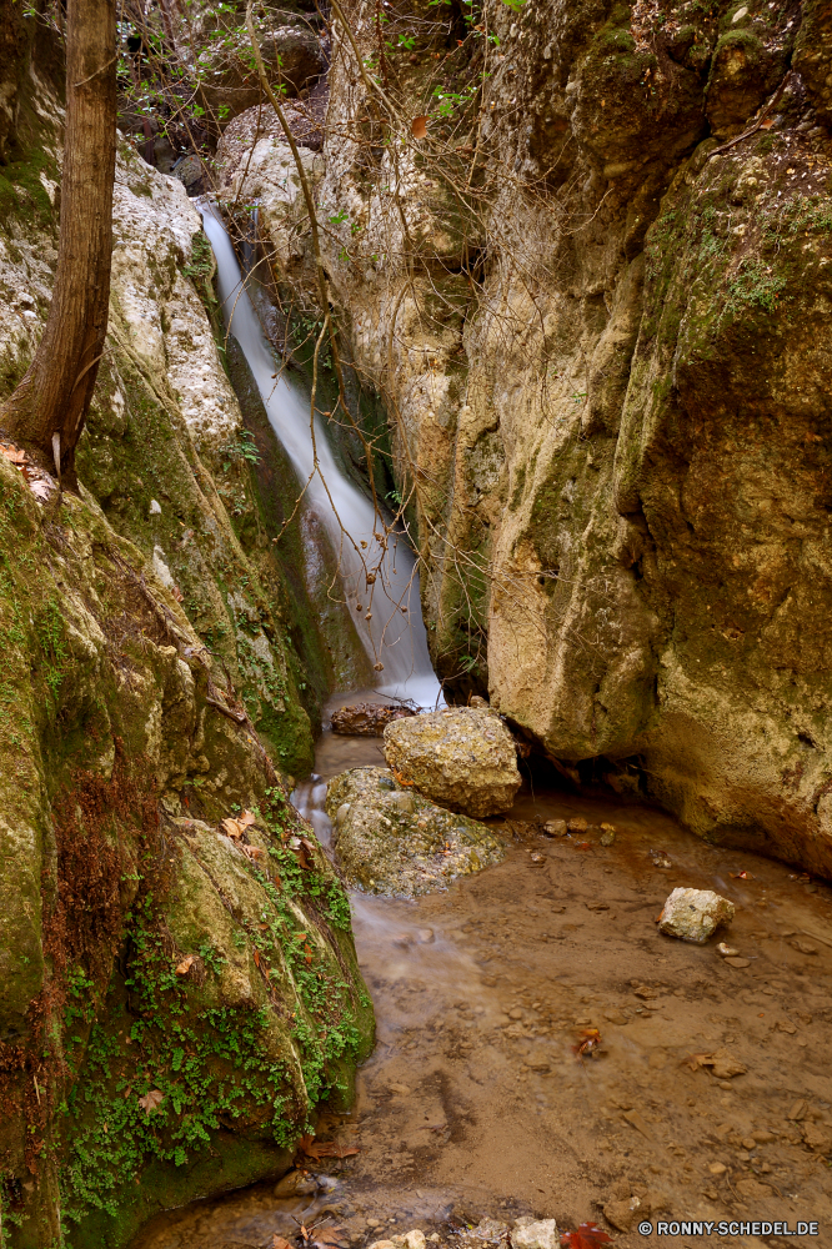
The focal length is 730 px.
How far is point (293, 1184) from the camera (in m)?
2.79
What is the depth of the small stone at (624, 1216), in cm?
269.0
